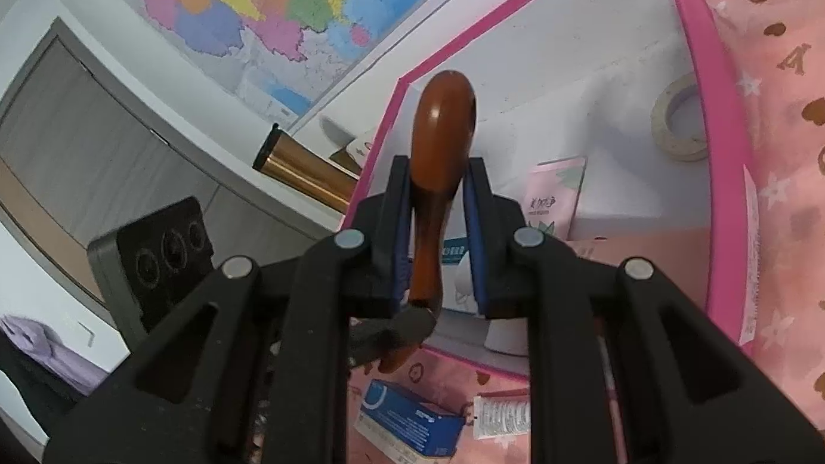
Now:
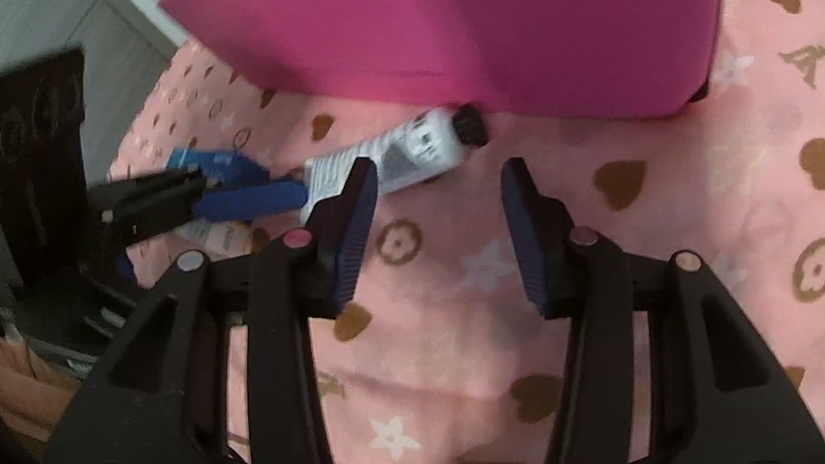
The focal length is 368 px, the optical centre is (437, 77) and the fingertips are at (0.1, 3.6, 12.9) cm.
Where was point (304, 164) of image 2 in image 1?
[473, 399]
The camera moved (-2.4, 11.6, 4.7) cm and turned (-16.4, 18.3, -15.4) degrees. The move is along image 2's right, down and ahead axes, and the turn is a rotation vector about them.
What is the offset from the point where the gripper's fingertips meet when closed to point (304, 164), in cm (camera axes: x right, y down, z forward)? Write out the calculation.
Same point in image 1: (473, 399)
Lens distortion: too large to triangulate
Estimated depth ≈ 17.7 cm
Right of the camera ≈ -6.9 cm
Down from the camera ≈ 4.4 cm
From the fingertips = (right, down, depth) − fingertips = (-6.9, 4.4, 17.7) − (0.1, 3.6, 12.9) = (-7.0, 0.8, 4.8) cm
Would the fingertips close on that exact spot? no
